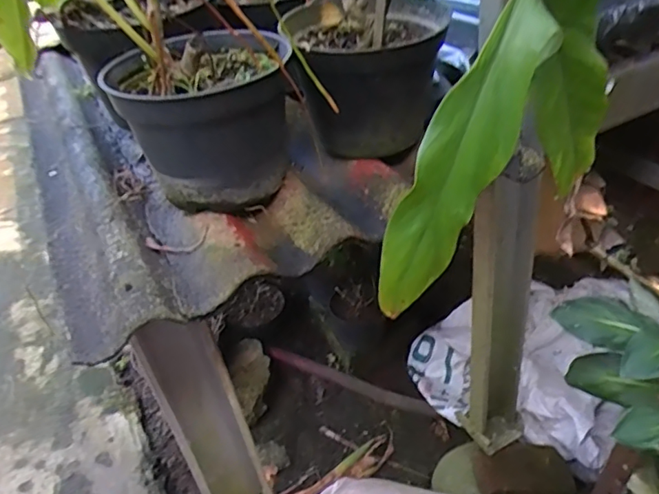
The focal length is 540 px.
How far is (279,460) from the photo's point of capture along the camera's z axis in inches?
40.76

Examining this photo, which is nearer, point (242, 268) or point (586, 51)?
point (586, 51)

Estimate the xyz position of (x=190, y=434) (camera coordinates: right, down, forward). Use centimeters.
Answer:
(-15.0, 20.2, 57.7)

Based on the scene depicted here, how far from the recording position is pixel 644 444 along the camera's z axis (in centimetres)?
47.3

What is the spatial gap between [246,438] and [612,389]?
0.414 m

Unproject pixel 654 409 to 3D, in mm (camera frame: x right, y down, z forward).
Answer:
(293, 147, 483)

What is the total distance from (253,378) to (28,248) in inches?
32.15

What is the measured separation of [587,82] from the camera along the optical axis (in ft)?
0.867

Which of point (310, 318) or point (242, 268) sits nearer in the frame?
point (242, 268)

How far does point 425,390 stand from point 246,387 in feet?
1.236

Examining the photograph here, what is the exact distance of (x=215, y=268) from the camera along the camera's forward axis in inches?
15.80

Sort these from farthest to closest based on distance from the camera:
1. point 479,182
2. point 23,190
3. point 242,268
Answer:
point 23,190 > point 242,268 > point 479,182

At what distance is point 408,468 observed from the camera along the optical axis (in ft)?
3.280

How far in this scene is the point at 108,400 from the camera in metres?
1.078

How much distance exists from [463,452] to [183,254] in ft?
2.420

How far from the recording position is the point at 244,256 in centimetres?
39.6

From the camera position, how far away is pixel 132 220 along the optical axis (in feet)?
1.558

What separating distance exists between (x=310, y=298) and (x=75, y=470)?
58.3cm

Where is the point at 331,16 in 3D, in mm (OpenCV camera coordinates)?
(2, -231, 536)

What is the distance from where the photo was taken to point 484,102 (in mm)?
220

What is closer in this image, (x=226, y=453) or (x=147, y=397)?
(x=226, y=453)

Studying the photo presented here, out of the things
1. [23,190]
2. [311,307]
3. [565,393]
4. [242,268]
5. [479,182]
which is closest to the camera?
[479,182]

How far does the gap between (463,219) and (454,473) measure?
32.41 inches
